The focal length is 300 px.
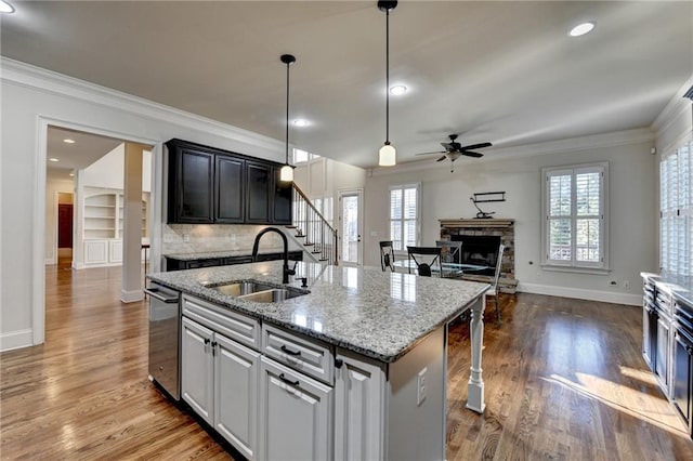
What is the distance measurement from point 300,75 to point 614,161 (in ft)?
17.8

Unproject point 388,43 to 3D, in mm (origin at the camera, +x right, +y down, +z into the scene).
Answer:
(351, -1571, 2537)

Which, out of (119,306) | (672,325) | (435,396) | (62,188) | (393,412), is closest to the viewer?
(393,412)

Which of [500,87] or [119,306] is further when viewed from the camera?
[119,306]

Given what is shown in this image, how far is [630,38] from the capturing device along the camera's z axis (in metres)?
2.55

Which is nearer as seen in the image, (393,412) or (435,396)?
(393,412)

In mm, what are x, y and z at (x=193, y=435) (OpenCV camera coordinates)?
(-925, 1239, 1821)

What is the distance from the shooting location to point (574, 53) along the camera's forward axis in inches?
109

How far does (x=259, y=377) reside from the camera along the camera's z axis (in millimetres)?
1408

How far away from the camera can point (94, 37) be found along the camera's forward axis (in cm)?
258

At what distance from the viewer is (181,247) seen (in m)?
4.40

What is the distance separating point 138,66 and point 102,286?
5.05 m

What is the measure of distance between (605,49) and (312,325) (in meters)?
3.52

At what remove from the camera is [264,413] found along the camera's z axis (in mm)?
1387

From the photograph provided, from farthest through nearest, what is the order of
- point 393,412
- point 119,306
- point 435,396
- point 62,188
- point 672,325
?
point 62,188
point 119,306
point 672,325
point 435,396
point 393,412

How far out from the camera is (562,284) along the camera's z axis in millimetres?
5559

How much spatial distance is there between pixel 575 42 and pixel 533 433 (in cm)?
310

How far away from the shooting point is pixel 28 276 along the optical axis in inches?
124

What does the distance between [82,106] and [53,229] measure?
855 centimetres

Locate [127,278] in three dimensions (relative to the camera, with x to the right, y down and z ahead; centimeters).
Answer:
(-359, 79, 495)

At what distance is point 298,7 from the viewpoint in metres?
2.20

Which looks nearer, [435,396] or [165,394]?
[435,396]

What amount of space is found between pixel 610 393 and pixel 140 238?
626cm
